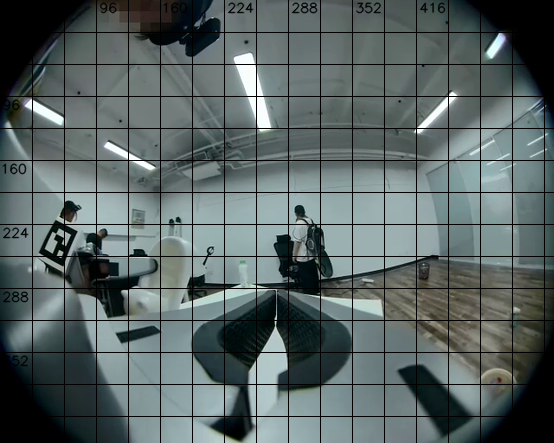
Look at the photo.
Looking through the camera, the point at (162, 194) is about 330 cm away.
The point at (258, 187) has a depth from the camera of 299 cm.
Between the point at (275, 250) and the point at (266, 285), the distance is 88 cm.
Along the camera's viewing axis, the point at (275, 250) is 253 cm out.
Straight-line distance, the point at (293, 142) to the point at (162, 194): 416 cm.
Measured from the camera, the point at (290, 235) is 280 cm away.
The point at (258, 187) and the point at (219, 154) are 116 cm apart.
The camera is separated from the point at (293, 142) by 278 cm.
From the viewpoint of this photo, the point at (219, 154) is 256 cm away.
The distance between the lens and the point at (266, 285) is 273 cm.
